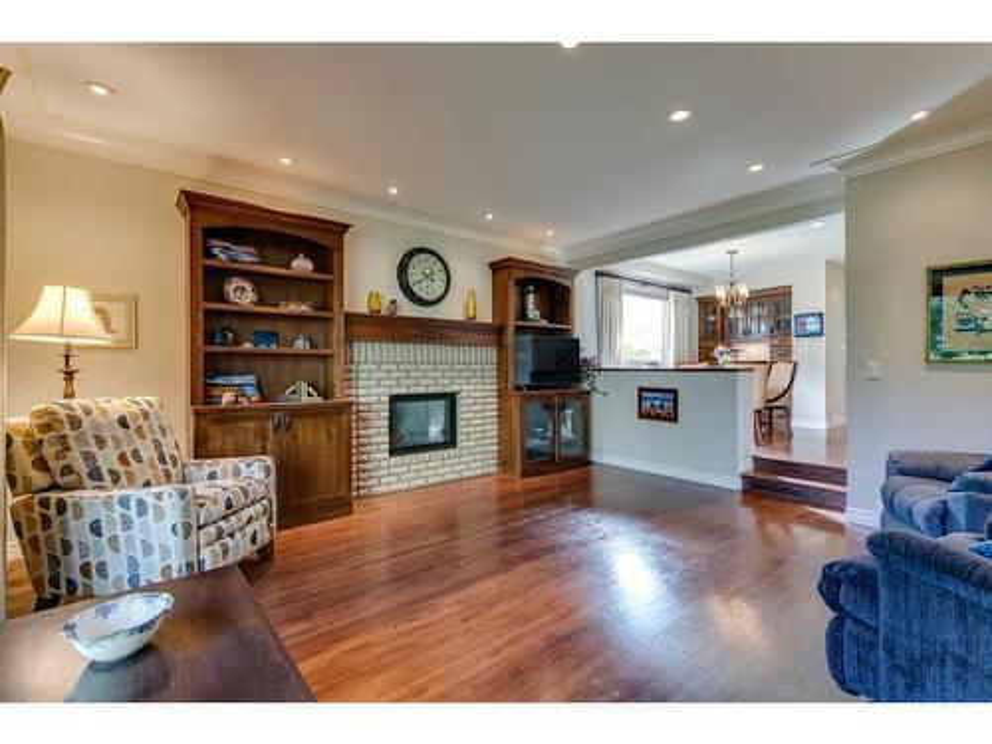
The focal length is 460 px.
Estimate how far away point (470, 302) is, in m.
4.84
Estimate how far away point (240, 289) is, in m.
3.54
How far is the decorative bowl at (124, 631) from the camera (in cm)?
114.1
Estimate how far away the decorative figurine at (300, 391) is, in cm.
376.2
